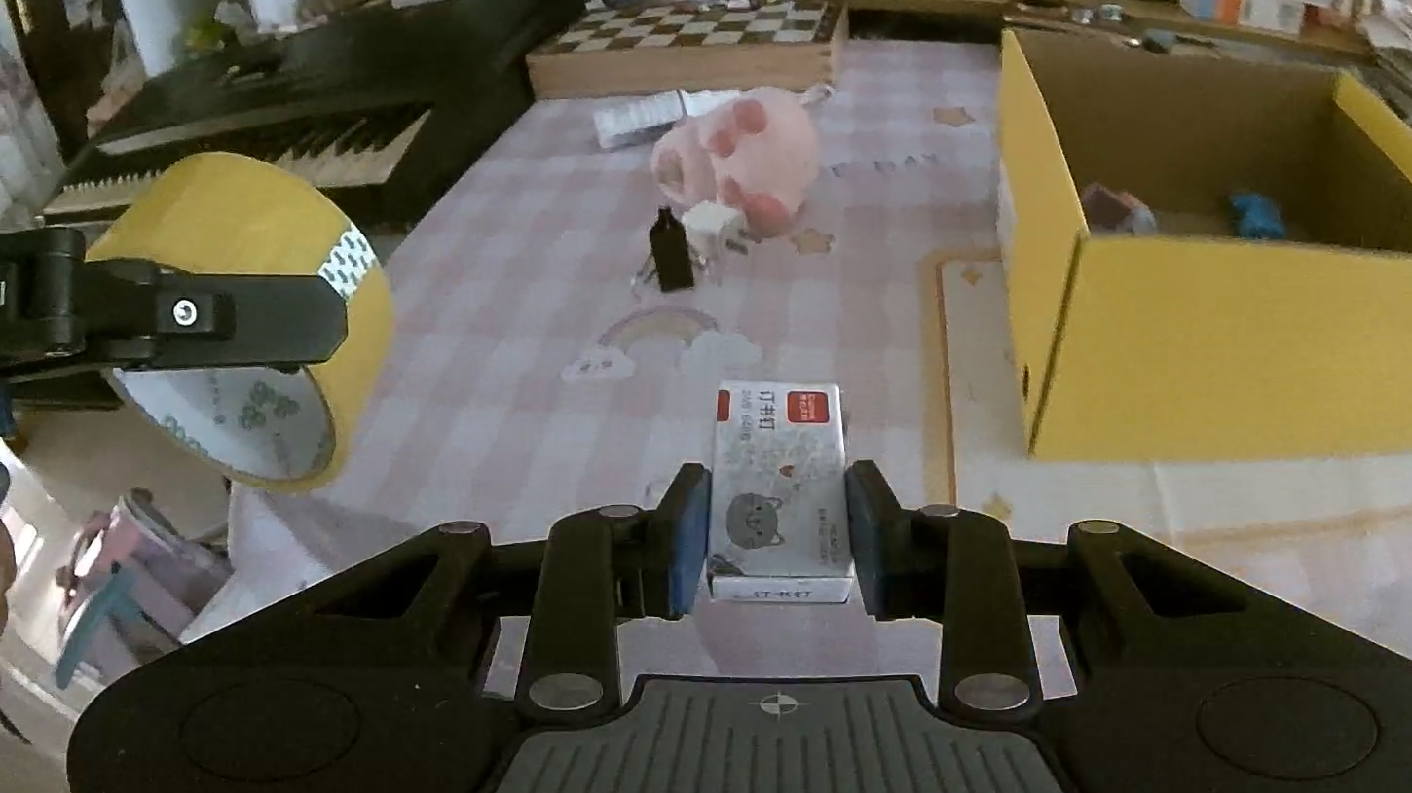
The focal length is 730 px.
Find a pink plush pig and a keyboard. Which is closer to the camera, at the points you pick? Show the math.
Pink plush pig: pixel (749, 157), depth ≈ 41.8 cm
Keyboard: pixel (376, 108), depth ≈ 62.8 cm
Comparison: 41.8 < 62.8
Closer: pink plush pig
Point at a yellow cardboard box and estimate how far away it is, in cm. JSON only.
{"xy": [1193, 341], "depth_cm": 23.8}
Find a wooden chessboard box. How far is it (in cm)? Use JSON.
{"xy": [662, 47], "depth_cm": 59.4}
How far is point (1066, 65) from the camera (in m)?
0.381
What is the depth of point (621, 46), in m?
0.607
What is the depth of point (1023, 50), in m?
0.380
